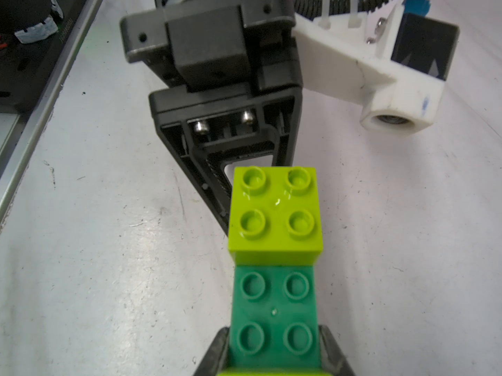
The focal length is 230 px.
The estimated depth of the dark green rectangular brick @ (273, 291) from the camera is 84 millimetres.
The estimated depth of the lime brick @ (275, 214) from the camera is 82 millimetres.
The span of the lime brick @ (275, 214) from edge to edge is 31 millimetres.
